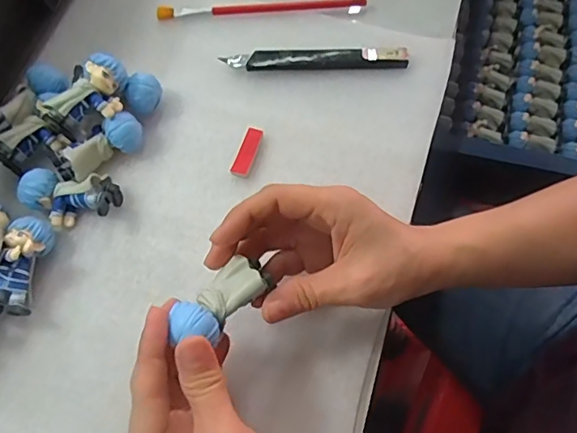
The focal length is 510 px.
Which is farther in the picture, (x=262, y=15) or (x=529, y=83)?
(x=529, y=83)

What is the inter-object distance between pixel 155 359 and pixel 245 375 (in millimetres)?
81

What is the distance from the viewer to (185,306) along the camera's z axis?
25.9 cm

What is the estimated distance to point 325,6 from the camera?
419mm

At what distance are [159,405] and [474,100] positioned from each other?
0.578m

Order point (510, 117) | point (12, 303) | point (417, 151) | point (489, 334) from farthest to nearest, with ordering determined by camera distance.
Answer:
point (510, 117) > point (489, 334) > point (417, 151) > point (12, 303)

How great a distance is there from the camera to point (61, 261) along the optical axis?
13.58 inches

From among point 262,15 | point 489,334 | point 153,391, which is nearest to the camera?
point 153,391

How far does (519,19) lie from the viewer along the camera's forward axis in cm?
72.6

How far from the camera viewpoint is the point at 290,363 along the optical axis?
0.315 meters

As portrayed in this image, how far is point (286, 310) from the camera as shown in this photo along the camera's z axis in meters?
0.277

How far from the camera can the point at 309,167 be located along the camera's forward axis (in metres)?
0.364

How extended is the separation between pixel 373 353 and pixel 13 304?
22.0 centimetres

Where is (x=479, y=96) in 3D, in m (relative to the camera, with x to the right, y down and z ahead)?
(0.254, -0.159, 0.674)

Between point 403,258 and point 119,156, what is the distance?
0.717ft

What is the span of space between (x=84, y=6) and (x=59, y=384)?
0.295 meters

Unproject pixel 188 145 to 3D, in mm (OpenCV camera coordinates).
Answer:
(-73, -52, 378)

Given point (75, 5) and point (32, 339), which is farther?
point (75, 5)

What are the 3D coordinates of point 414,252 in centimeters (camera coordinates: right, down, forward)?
(6.9, 2.0, 27.9)

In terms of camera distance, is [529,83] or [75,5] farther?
[529,83]

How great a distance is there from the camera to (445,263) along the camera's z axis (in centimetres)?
28.7

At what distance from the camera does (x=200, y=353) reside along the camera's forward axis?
241 millimetres

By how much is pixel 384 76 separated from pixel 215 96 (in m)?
0.129
